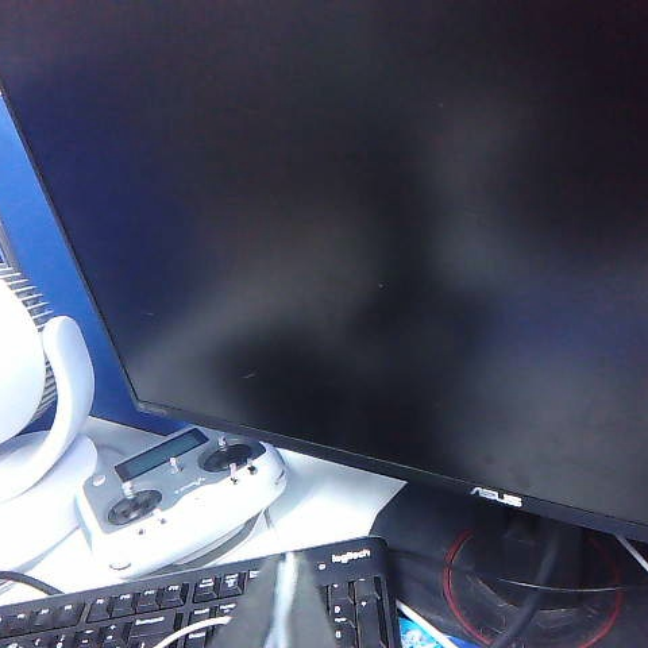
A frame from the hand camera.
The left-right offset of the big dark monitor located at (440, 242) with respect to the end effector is 50 mm to the right.
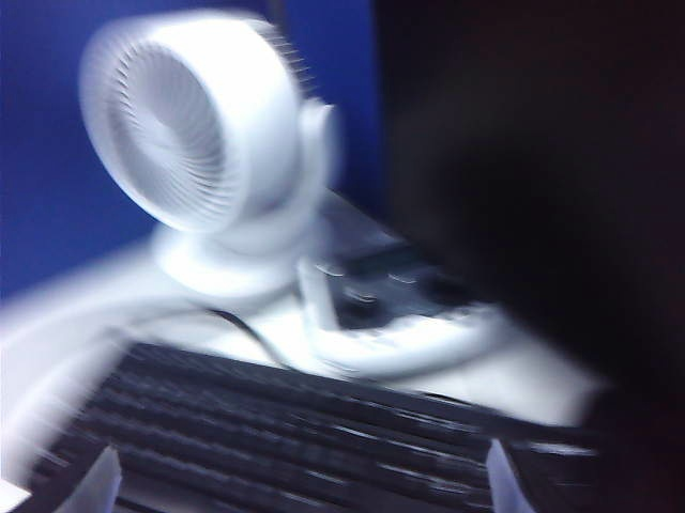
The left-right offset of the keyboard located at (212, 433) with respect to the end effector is 105 mm to the left.
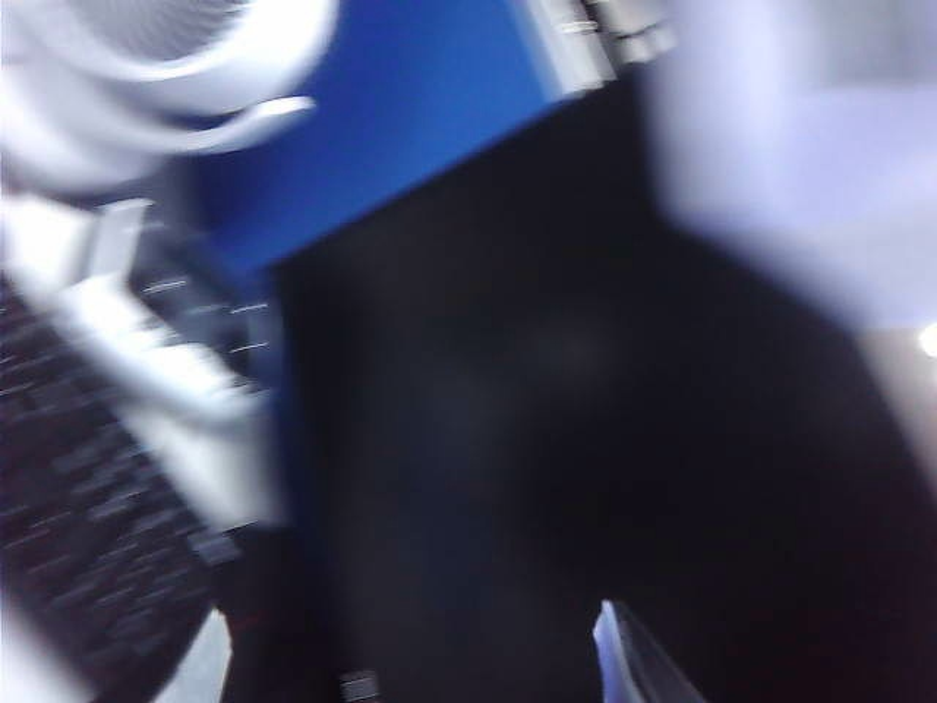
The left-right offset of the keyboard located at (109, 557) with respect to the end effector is 232 mm to the left.
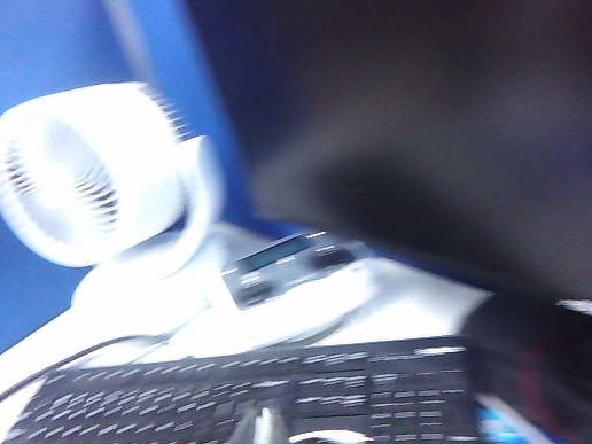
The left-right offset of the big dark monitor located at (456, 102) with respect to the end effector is 87 mm to the right.
